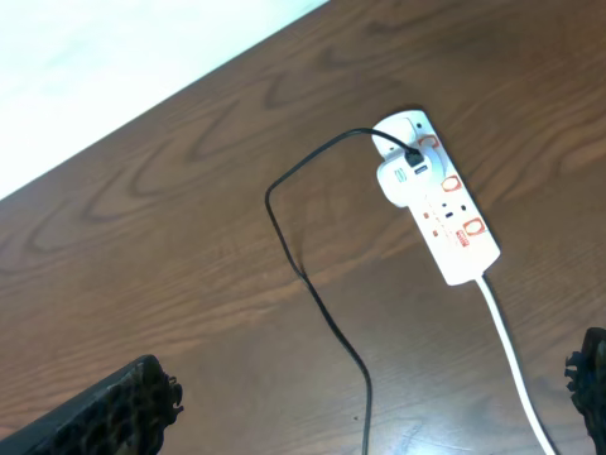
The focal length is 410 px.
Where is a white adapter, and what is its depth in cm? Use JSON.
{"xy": [421, 185], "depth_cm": 42.8}
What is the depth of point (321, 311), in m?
0.493
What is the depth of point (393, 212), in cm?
48.8
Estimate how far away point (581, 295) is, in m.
0.423
